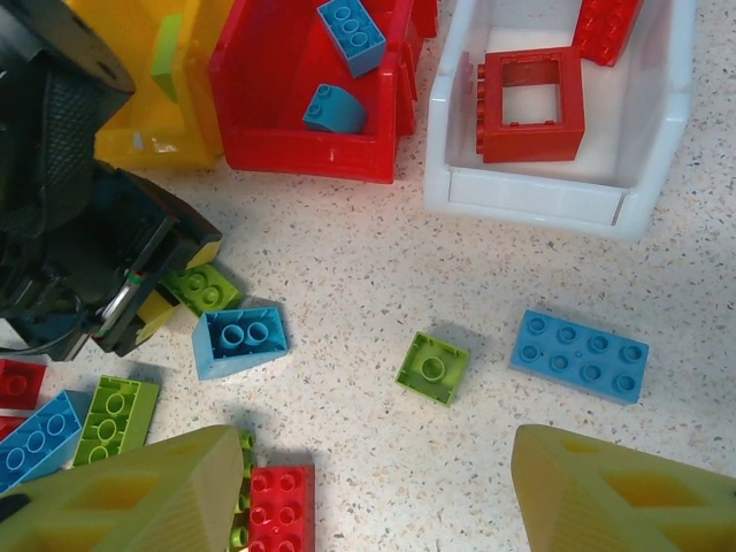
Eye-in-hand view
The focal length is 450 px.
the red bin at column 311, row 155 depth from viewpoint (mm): 288
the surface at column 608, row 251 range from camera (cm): 27
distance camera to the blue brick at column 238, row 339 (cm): 28
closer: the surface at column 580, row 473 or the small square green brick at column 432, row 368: surface at column 580, row 473
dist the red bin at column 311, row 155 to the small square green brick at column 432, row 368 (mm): 153
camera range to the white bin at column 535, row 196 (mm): 246
